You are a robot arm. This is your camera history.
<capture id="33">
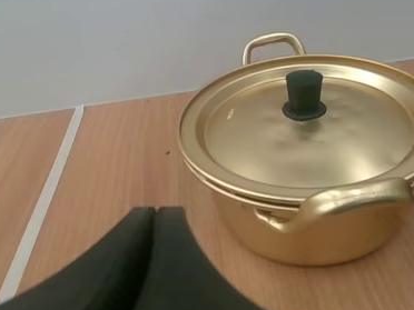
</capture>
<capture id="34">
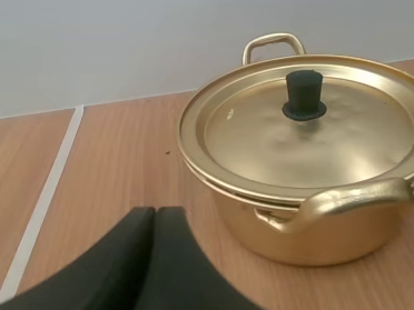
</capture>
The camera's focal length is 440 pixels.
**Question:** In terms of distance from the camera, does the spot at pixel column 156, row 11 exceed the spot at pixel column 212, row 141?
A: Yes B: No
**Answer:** A

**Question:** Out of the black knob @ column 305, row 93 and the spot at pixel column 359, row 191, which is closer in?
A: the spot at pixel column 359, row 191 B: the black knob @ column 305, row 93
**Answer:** A

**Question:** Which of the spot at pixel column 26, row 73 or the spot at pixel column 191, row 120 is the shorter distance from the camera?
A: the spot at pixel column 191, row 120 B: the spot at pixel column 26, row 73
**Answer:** A

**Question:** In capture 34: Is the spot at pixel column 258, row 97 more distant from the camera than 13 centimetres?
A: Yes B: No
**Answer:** A

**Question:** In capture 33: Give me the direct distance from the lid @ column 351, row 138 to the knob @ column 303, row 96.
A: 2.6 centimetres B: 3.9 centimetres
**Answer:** B

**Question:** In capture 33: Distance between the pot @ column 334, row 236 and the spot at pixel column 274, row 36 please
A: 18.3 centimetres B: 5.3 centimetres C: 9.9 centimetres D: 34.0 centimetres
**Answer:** A

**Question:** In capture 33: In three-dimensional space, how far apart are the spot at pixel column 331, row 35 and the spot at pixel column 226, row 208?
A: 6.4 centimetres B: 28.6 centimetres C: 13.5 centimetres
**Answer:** B

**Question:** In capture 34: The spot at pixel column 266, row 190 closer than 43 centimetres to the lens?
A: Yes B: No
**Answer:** A

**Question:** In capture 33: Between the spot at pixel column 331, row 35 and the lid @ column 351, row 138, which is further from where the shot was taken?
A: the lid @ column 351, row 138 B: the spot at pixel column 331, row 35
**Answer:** B

